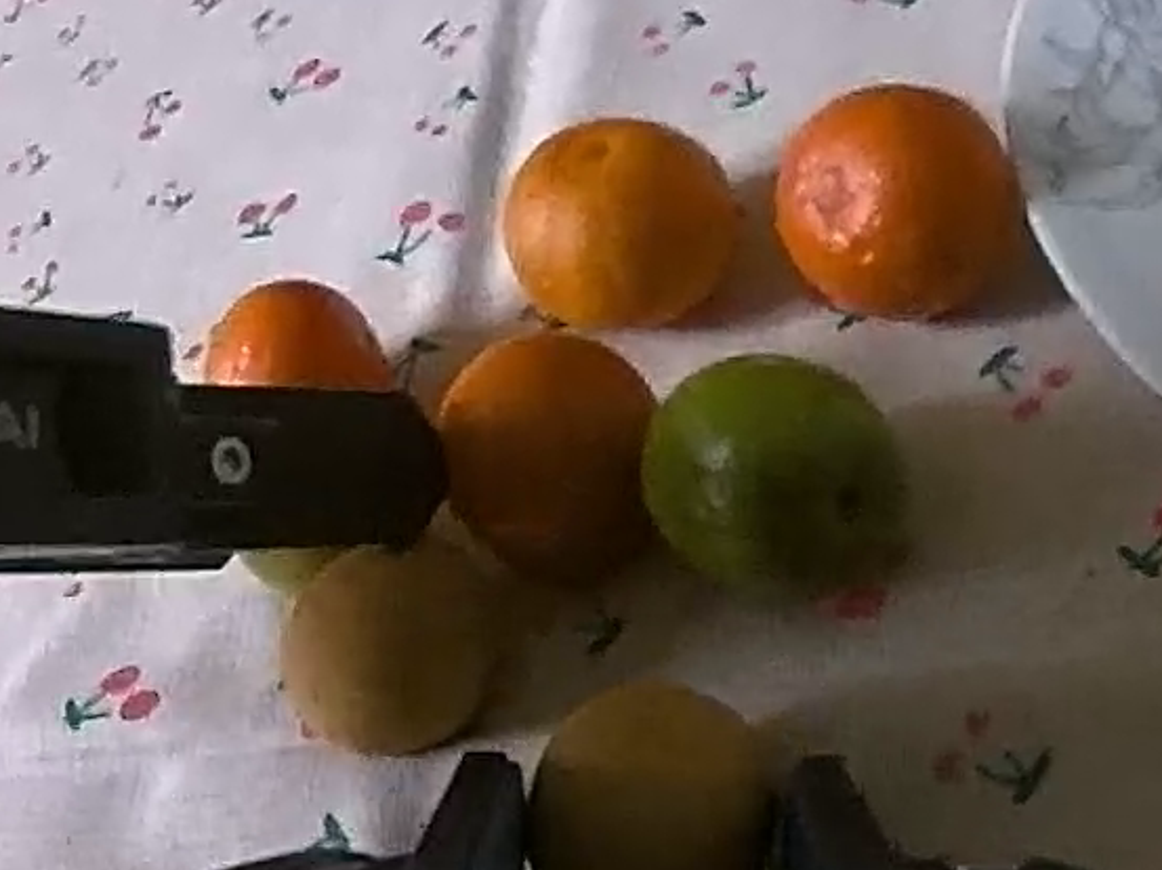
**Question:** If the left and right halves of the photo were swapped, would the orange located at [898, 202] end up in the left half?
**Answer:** yes

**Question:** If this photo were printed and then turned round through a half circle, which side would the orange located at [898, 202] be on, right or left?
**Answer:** left

